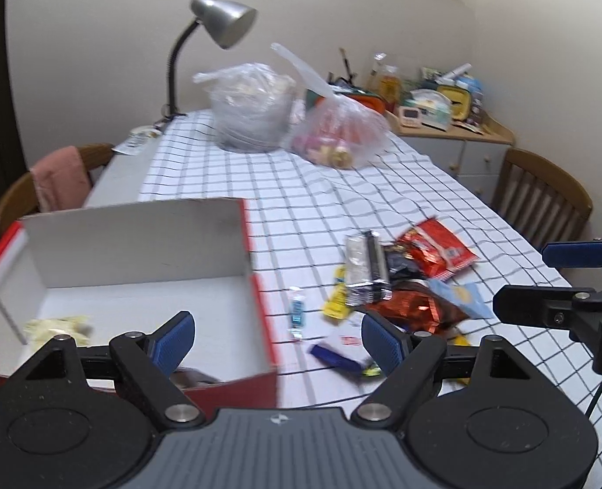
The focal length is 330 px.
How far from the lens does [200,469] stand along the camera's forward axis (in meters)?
0.044

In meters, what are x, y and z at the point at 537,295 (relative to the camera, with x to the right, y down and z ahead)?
(0.113, 0.025, 0.125)

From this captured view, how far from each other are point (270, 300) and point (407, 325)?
0.507 ft

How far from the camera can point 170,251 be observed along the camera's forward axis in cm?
35.2

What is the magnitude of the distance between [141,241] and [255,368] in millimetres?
187

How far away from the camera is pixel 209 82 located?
2.247 feet

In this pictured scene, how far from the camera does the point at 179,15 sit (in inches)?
31.49

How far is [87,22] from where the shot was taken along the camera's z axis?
69.9cm

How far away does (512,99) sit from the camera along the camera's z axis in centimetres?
100.8

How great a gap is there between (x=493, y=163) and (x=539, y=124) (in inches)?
10.04

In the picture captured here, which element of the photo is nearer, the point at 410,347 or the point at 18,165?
the point at 410,347

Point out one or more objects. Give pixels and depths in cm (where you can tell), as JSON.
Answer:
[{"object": "silver gooseneck desk lamp", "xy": [220, 30], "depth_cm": 65.6}, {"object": "silver foil bar", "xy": [363, 268], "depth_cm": 37.4}, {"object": "pale yellow crumpled packet", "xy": [56, 327]}, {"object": "crinkled dark-red foil wrapper", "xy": [409, 308], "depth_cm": 31.7}, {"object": "dark wrapper", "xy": [194, 378], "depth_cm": 23.9}, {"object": "small blue-and-clear sachet", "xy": [295, 315]}]

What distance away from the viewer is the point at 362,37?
39.50 inches

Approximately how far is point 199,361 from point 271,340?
0.442ft

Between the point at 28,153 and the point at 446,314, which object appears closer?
the point at 446,314

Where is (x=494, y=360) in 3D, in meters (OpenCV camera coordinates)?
(0.058, 0.035, 0.081)

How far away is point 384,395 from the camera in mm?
67

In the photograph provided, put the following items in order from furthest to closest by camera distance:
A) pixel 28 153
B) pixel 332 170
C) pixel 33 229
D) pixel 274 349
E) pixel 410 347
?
pixel 28 153 → pixel 332 170 → pixel 33 229 → pixel 274 349 → pixel 410 347
